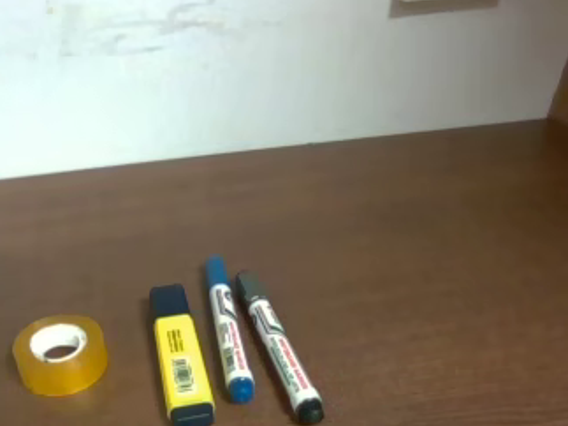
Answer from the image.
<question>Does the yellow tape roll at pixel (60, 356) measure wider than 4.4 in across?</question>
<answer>No.</answer>
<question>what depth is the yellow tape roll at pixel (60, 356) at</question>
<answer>35.7 cm.</answer>
